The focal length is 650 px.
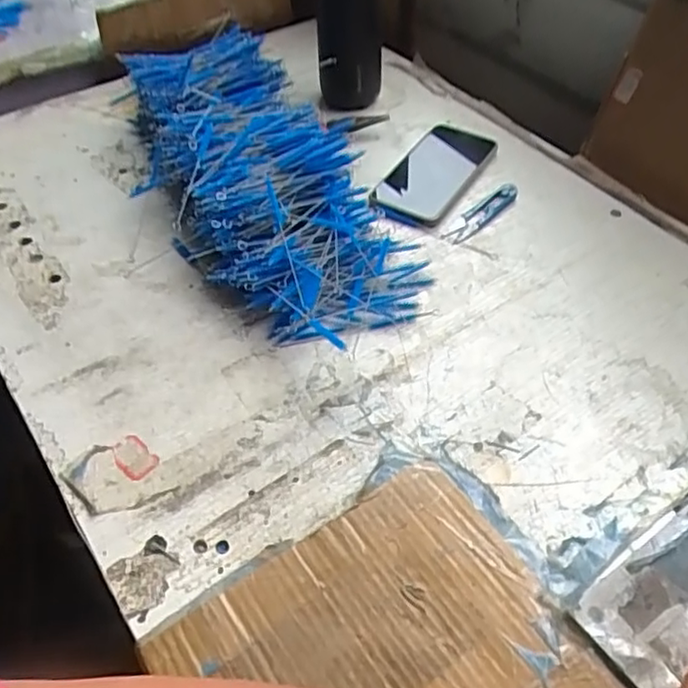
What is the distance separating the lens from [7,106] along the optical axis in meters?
0.80

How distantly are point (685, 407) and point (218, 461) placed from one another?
357 millimetres

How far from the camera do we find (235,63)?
731mm

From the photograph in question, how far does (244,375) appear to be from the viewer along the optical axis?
0.52m

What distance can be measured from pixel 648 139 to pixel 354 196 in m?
0.33

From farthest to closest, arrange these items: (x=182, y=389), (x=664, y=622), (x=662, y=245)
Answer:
(x=662, y=245)
(x=182, y=389)
(x=664, y=622)

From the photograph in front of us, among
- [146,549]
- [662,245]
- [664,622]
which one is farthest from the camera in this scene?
[662,245]

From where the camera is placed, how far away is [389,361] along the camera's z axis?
1.739ft

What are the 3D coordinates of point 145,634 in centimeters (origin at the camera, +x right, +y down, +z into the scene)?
(-11.9, 17.4, 39.3)

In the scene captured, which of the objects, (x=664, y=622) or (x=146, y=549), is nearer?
(x=664, y=622)

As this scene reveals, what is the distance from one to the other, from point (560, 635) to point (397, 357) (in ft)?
0.77

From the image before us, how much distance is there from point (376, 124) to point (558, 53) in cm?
28.4

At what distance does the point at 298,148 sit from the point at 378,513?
13.87 inches

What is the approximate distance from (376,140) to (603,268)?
0.30 metres

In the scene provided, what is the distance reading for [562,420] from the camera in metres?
0.49

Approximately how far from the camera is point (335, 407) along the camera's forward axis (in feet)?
1.65

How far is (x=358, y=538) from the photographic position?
16.83 inches

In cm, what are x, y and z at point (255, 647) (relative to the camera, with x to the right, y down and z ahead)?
(-5.2, 17.9, 38.6)

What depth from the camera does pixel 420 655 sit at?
0.38 m

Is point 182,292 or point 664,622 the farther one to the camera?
point 182,292

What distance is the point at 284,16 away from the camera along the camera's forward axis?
99.2 centimetres

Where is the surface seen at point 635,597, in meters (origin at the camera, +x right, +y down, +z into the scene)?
(0.176, 0.153, 0.392)

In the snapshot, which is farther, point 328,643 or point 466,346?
point 466,346
